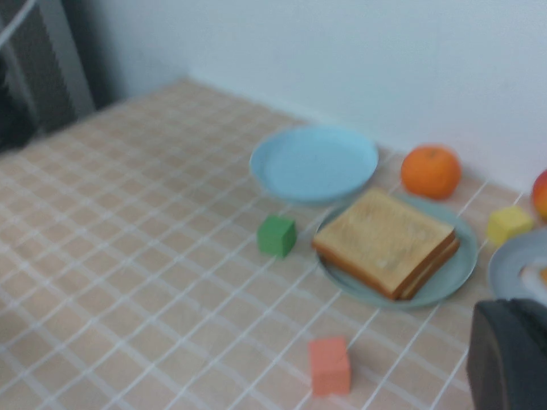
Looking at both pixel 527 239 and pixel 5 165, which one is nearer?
pixel 527 239

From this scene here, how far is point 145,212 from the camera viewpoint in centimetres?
74.0

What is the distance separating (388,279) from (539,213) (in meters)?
0.229

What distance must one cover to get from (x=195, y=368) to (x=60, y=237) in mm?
306

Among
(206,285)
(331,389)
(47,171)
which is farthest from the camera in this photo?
(47,171)

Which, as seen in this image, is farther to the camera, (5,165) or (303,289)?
(5,165)

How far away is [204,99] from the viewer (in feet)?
3.388

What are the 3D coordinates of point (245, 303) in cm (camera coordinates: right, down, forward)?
(-3.1, 11.1, 57.9)

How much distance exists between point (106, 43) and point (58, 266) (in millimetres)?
755

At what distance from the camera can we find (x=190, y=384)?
50.3 centimetres

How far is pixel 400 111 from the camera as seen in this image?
0.770 m

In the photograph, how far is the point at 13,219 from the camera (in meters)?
0.755

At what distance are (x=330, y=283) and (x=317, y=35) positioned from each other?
414 millimetres

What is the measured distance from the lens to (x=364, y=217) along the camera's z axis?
606 mm

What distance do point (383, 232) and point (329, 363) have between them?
18.1cm

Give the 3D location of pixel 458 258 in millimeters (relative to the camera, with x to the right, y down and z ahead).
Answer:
(218, 63, 595)

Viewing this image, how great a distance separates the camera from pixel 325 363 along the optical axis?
46.6 cm

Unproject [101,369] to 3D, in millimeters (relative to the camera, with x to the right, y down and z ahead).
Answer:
(-172, 166, 528)

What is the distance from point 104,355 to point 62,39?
0.818 metres

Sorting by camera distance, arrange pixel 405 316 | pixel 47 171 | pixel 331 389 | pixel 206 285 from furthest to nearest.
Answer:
pixel 47 171, pixel 206 285, pixel 405 316, pixel 331 389

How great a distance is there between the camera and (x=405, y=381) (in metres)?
0.479

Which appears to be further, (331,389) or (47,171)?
(47,171)

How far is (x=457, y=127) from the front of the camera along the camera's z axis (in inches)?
28.23
